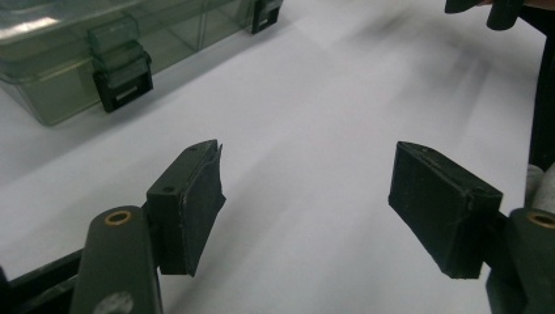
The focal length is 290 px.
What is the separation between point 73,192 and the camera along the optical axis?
0.12 metres

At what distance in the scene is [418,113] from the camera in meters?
0.23

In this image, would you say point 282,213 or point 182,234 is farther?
point 282,213

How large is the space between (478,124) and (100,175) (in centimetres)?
28.4

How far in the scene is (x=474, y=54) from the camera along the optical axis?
12.40 inches

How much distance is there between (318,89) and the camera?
205 millimetres

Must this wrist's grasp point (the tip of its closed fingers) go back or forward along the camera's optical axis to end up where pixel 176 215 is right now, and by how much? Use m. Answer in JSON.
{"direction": "back", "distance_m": 0.041}

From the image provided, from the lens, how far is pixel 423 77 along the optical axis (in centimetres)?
25.8

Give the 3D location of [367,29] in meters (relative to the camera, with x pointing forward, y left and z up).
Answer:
(0.273, -0.086, 0.123)

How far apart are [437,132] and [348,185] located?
105 mm

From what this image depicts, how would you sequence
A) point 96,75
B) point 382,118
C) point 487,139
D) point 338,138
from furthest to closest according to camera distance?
point 487,139
point 382,118
point 338,138
point 96,75

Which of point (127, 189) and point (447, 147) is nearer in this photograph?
point (127, 189)

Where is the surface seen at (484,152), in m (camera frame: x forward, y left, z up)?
(0.228, -0.168, 0.004)

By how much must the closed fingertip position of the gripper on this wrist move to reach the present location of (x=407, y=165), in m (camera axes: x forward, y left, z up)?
(-0.019, -0.033, -0.001)

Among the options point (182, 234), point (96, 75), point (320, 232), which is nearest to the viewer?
point (182, 234)

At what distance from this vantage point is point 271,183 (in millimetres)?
154

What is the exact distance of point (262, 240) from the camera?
0.449ft

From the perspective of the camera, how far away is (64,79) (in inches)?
4.66

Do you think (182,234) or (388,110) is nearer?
(182,234)

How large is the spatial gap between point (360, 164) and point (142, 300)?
15.5 centimetres

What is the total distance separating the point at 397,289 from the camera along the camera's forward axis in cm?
14.5

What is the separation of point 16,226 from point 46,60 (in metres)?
0.07

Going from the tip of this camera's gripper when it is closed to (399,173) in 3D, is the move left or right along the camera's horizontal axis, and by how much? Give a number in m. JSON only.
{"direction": "right", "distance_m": 0.032}

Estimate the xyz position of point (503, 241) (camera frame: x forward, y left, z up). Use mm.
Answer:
(65, -52, -19)

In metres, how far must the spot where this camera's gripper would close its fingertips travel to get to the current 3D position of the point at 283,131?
0.07

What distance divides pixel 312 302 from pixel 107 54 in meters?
0.14

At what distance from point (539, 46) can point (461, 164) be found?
0.32 m
